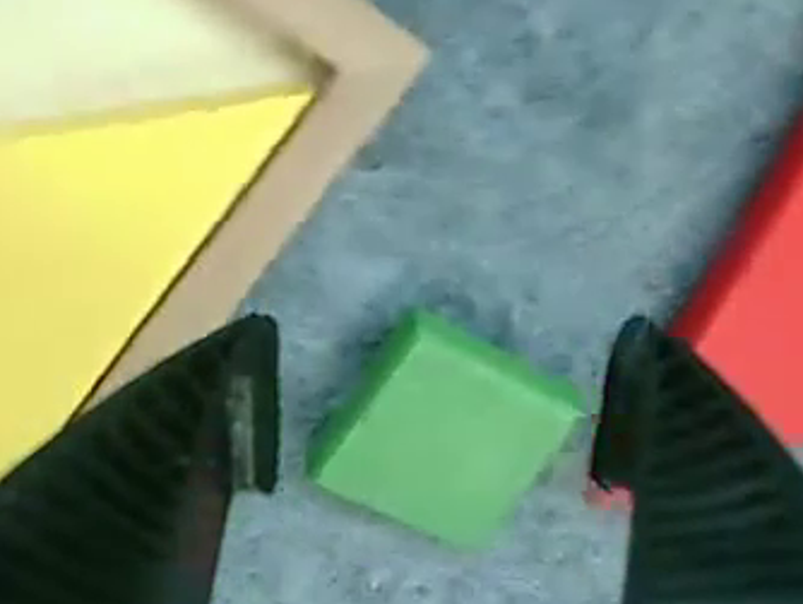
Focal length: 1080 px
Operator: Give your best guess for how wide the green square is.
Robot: 3.5 cm
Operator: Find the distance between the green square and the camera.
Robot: 18.3 cm
